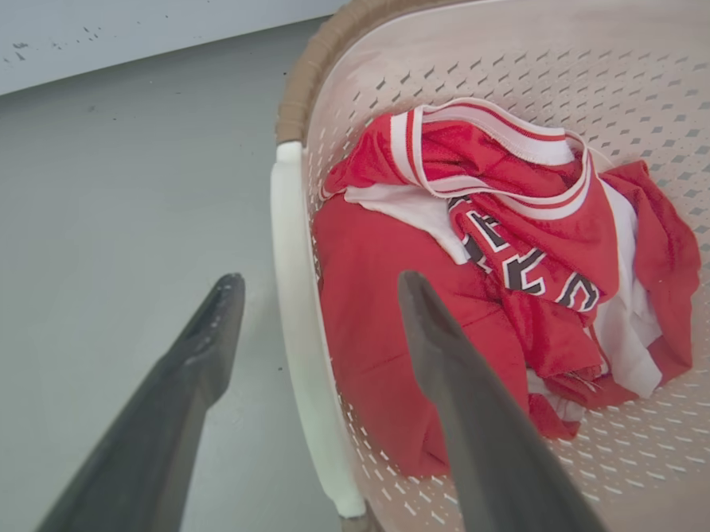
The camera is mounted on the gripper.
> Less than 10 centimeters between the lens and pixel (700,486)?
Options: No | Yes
No
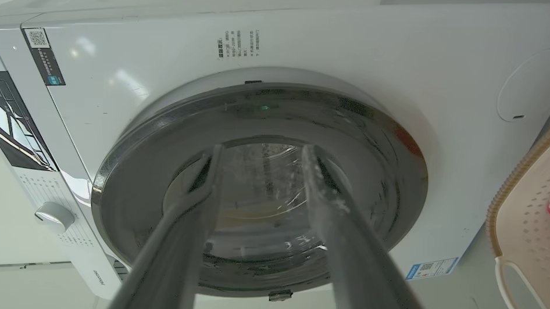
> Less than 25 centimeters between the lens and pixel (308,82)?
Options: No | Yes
No
